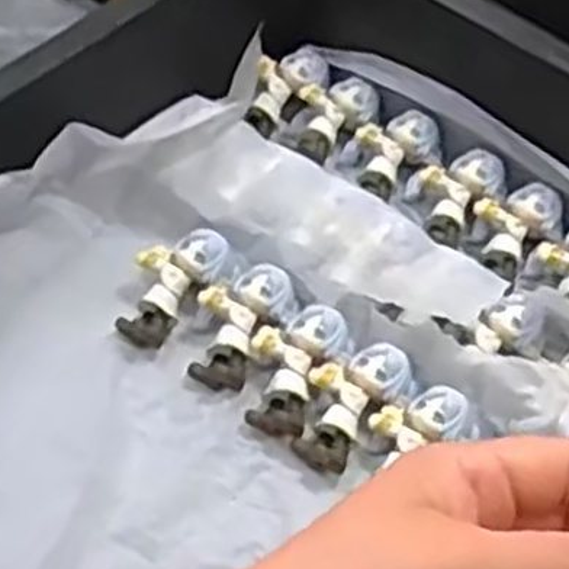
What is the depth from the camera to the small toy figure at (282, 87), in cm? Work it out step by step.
Opposite edges: (245, 120), (320, 55)
Actual size across the line of sight ≈ 5.3 cm
Size in the image = √((320 - 245)² + (120 - 55)²) = 99 px
Focal length ≈ 1000 px
Depth = focal length · actual size / size in the image = 1000 · 5.3 / 99 = 53.5 cm
